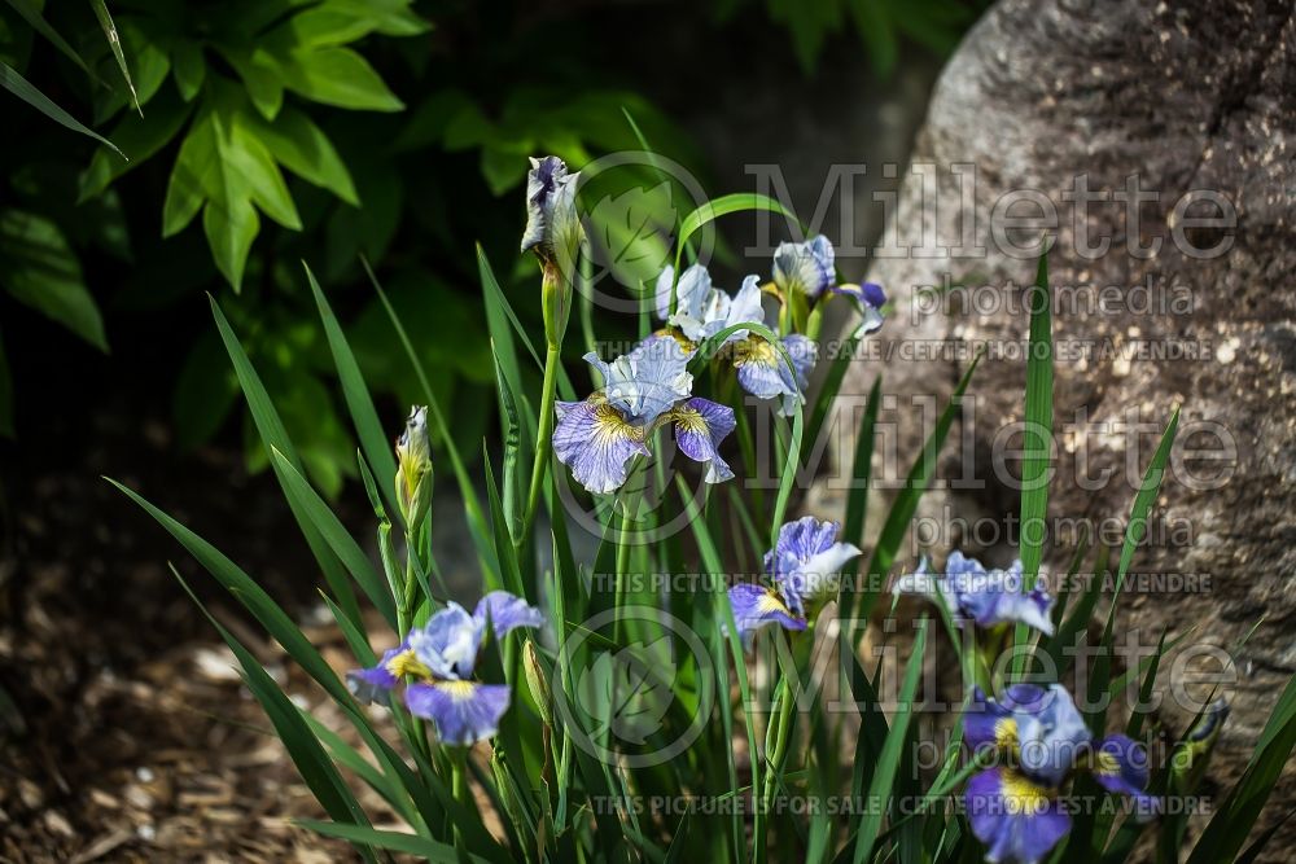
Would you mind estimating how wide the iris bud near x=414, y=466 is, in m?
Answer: 0.015 meters
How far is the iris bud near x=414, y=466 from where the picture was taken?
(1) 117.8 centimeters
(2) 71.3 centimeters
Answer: 2
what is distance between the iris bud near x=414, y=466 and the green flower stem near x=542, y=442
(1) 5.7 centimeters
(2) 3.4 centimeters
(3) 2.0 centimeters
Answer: 1
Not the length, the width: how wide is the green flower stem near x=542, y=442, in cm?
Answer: 0.7 centimeters
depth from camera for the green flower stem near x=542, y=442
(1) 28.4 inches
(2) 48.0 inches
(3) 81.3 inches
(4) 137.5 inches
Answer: 1
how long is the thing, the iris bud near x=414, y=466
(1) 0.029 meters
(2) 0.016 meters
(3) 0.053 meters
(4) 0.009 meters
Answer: 3
